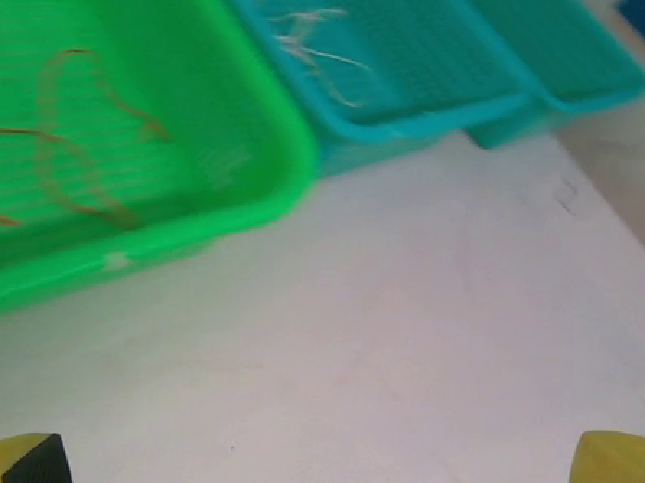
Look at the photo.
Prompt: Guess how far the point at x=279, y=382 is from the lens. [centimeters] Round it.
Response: 36cm

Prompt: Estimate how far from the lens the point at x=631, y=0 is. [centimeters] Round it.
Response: 69cm

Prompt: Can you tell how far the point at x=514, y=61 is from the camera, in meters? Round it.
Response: 0.53m

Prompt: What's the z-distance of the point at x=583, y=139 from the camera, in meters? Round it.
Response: 0.76m

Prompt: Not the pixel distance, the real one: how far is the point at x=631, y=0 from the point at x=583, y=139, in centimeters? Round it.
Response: 17cm

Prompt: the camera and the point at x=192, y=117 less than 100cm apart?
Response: yes

